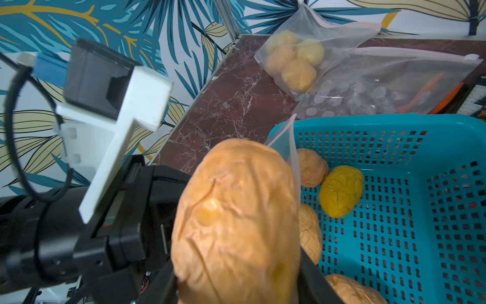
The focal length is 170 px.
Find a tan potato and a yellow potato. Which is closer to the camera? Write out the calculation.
Tan potato: at (235, 252), depth ~ 6.0 cm
Yellow potato: at (341, 189), depth ~ 27.4 cm
Depths: 6.0 < 27.4
Closer: tan potato
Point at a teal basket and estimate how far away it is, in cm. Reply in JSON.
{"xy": [407, 244], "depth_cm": 25.4}
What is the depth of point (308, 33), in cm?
45.6
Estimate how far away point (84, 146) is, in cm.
10.6
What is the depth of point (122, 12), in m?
0.457
